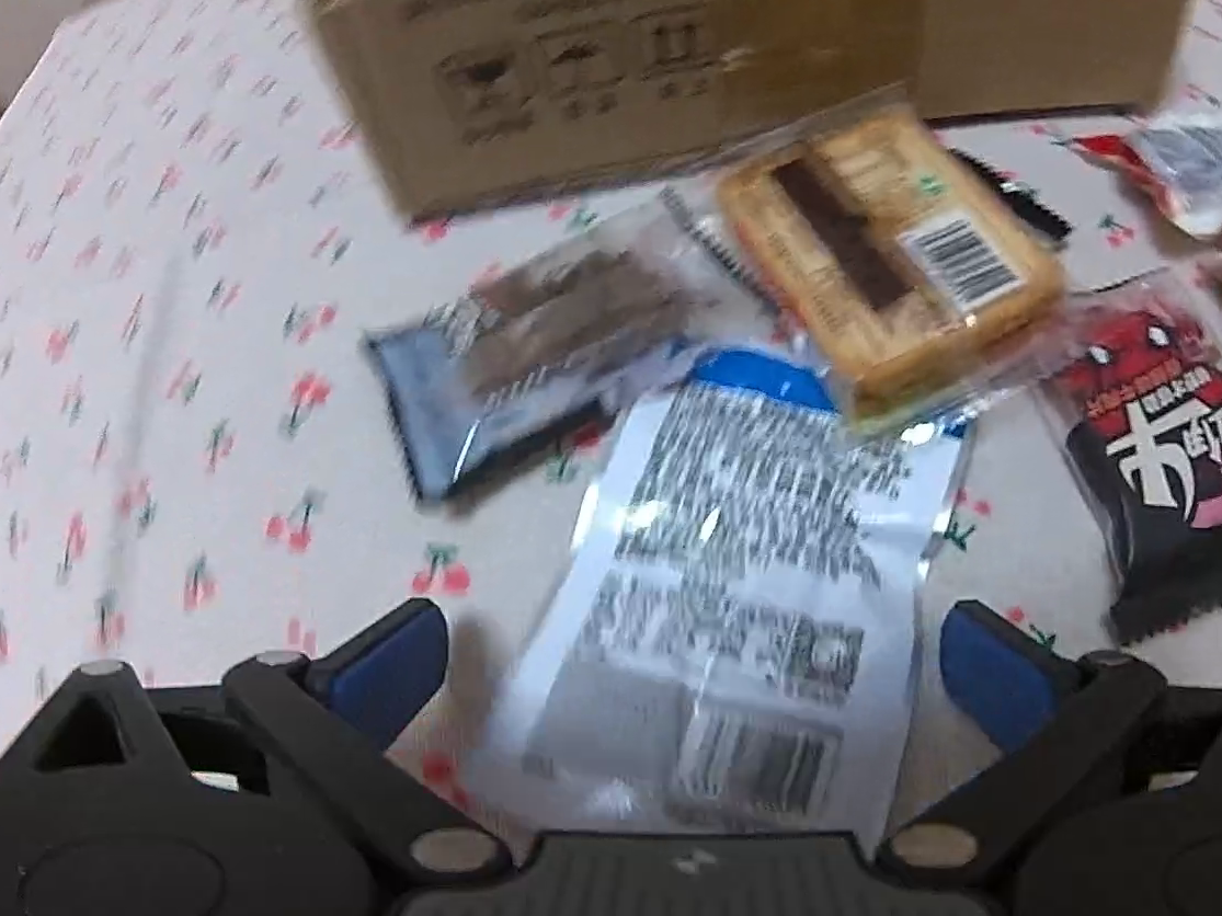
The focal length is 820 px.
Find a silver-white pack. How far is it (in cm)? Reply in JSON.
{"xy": [749, 558], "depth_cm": 15.9}
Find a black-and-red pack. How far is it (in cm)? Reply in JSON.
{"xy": [1181, 470], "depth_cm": 14.7}
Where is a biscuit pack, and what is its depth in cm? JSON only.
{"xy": [880, 251], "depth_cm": 17.3}
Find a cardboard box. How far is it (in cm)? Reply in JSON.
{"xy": [760, 43], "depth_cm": 19.4}
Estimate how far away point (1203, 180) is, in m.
0.193
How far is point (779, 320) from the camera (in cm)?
18.5
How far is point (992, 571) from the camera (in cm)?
15.9
